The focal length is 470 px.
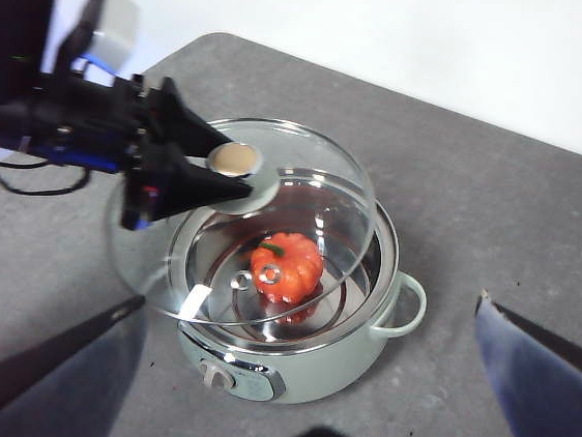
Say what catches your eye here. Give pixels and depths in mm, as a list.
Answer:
- pumpkin (286, 266): 495 mm

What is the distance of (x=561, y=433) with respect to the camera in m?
0.092

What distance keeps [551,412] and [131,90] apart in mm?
336

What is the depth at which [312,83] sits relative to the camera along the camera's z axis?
35.83 inches

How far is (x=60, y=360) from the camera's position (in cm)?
9.2

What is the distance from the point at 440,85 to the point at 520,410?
77.9 centimetres

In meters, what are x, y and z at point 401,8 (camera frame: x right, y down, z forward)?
(0.178, -0.339, 0.749)

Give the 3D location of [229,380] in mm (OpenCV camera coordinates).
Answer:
(-58, 153, 444)

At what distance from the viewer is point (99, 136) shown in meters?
0.329

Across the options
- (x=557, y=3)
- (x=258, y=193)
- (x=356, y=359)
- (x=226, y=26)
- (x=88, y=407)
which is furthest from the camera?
(x=226, y=26)

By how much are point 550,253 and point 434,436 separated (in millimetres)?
298

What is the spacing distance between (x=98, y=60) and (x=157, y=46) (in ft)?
3.116

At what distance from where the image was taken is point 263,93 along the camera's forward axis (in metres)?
0.899

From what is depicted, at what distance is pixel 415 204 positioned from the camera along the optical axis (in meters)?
0.685

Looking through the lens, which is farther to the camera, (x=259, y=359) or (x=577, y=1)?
(x=577, y=1)

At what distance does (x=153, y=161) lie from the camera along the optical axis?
0.336 metres

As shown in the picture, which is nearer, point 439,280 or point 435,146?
point 439,280

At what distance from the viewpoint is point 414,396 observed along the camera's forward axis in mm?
505
